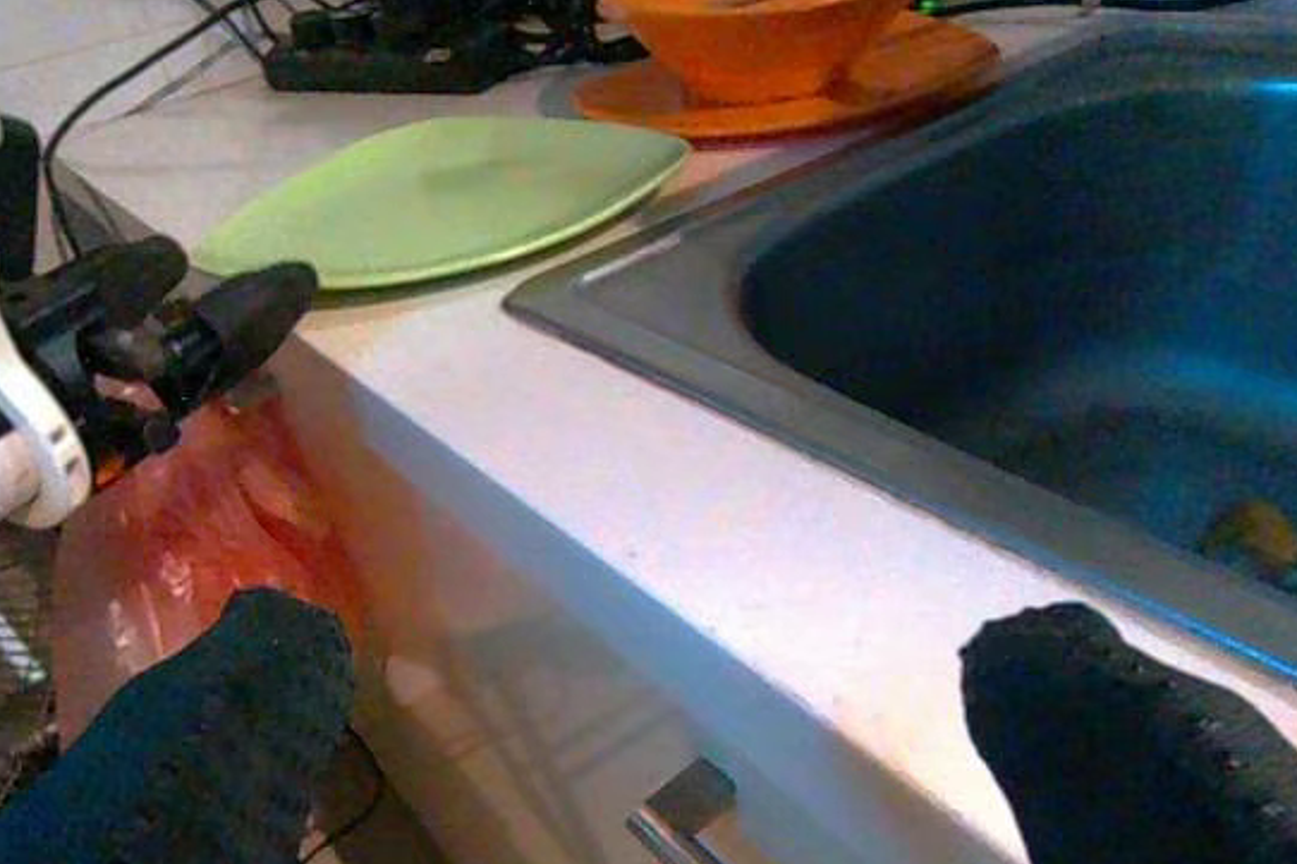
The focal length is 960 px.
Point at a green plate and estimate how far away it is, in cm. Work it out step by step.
Pixel: (446, 195)
Opposite edges: (201, 245), (687, 148)
Apparent span = sqrt((687 - 201)^2 + (245 - 148)^2) = 496 px
Actual span ≈ 23.6 cm
Depth = focal length * actual span / apparent span = 960 * 23.6 / 496 = 45.7 cm
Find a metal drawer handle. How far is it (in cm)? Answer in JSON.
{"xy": [695, 798], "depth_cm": 26.7}
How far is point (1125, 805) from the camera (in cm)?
7.6
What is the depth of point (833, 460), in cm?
26.0
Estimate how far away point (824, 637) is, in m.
0.212
